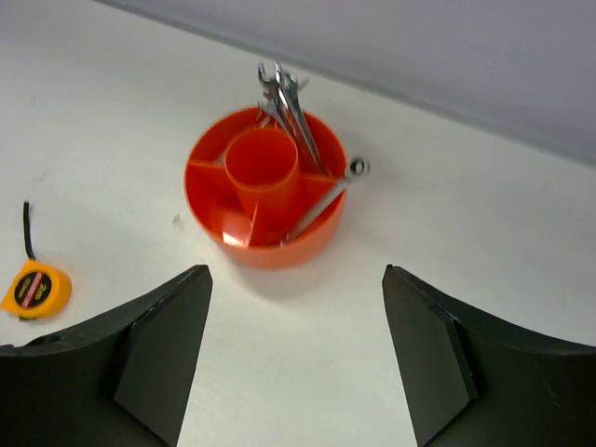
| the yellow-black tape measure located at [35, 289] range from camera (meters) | 0.38 |
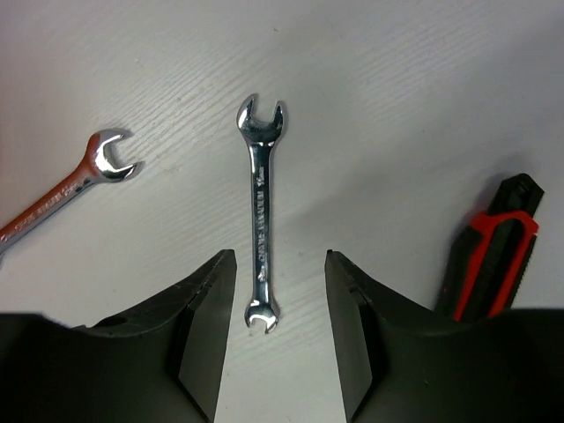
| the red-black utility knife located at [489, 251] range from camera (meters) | 0.16 |
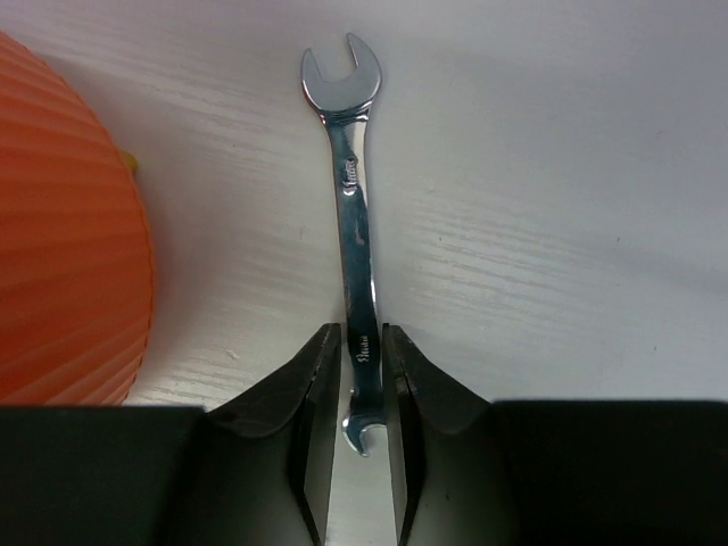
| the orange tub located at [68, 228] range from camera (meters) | 0.10 |
